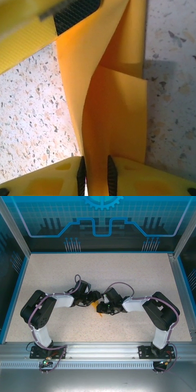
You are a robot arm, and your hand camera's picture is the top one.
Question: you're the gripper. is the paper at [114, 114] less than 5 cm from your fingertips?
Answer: yep

